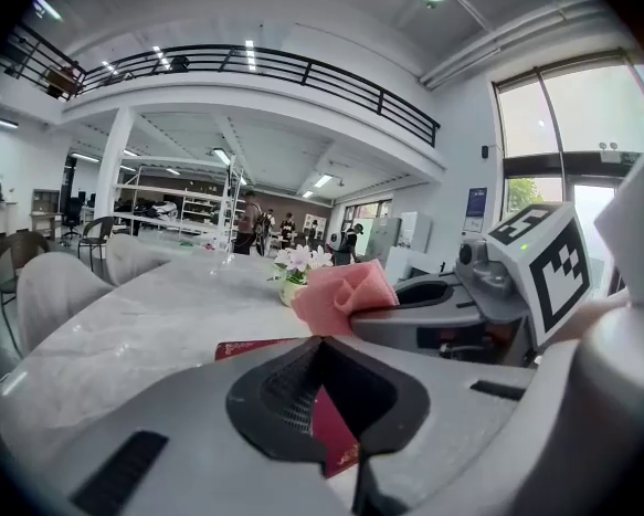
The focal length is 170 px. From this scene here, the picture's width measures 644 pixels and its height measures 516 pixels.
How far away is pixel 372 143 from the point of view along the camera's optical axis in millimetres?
2063

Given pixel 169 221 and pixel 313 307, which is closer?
pixel 313 307

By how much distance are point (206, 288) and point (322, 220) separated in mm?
4353

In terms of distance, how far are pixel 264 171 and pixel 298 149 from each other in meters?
1.77

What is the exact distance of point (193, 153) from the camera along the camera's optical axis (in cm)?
330.4

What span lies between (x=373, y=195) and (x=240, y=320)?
471.6 centimetres

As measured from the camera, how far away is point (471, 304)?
9.3cm

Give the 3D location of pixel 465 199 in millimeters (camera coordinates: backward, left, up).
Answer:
(-2074, -2259, 911)

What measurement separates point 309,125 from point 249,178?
11.572 feet

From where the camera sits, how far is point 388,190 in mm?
3860

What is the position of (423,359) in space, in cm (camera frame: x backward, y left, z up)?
(-6.2, -4.6, -4.6)

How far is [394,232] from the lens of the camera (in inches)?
119.62

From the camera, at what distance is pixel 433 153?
2.31 m

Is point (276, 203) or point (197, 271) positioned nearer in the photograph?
point (197, 271)

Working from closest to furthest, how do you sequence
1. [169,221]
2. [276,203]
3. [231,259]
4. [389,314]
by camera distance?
[389,314]
[231,259]
[169,221]
[276,203]

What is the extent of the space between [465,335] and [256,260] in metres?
1.06

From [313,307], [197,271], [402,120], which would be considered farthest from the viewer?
[402,120]

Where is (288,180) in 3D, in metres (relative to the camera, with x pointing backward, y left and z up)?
(-4.775, 1.010, 2.376)

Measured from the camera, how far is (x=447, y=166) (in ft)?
7.74

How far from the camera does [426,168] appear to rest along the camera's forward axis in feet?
7.82

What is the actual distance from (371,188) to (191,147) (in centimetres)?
491.0

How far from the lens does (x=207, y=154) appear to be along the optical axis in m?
3.29

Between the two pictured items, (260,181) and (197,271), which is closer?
(197,271)
